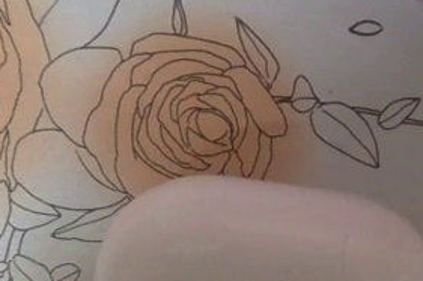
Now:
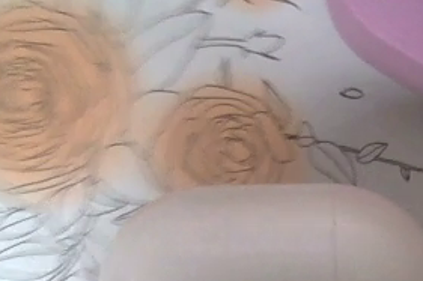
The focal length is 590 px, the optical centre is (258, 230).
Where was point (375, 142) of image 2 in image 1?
[403, 97]
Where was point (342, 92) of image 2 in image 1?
[352, 27]
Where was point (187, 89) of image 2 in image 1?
[125, 41]
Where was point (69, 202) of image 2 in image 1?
out of view
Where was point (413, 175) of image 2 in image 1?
out of view
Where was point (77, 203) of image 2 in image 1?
out of view
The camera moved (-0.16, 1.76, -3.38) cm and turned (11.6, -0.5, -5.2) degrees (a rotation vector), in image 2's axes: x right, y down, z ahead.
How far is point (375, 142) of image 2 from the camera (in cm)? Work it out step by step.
Match in image 1: (403, 97)
Lens distortion: small
Corrected for the turn = (403, 97) rotated by (-11.6, 0.5, 5.2) degrees = (411, 232)
Parallax in y = 232 - 142 = 90 px
Pixels from centre = 232 - 230 = 2 px
Depth = (focal length × move down - pixels from centre × move ahead) / parallax = (590 × 1.76 - 2 × (-3.38)) / 90 = (1038.4 - (-6.76)) / 90 = 1045.16 / 90 = 11.6 cm
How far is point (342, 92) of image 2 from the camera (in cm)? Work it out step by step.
Match in image 1: (352, 27)
Lens distortion: small
Corrected for the turn = (352, 27) rotated by (-11.6, 0.5, 5.2) degrees = (365, 162)
Parallax in y = 162 - 92 = 70 px
Pixels from centre = 162 - 230 = -68 px
Depth = (focal length × move down - pixels from centre × move ahead) / parallax = (590 × 1.76 - (-68) × (-3.38)) / 70 = (1038.4 - 229.84) / 70 = 808.56 / 70 = 11.6 cm
